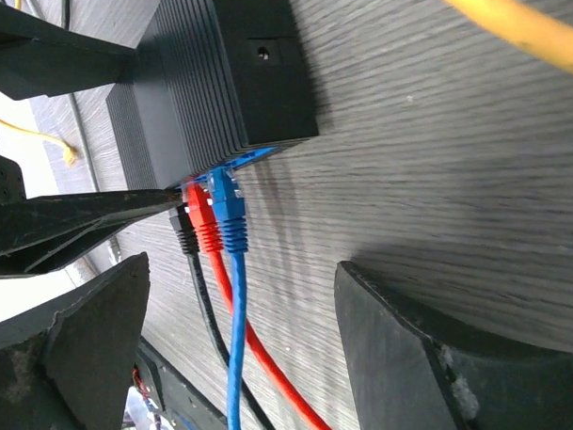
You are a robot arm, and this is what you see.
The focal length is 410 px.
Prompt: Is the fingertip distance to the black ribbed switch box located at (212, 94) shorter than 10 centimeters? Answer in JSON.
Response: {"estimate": true}

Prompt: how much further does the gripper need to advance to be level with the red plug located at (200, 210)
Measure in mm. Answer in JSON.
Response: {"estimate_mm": 37}

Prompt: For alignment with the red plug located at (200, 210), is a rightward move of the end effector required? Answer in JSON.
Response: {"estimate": false}

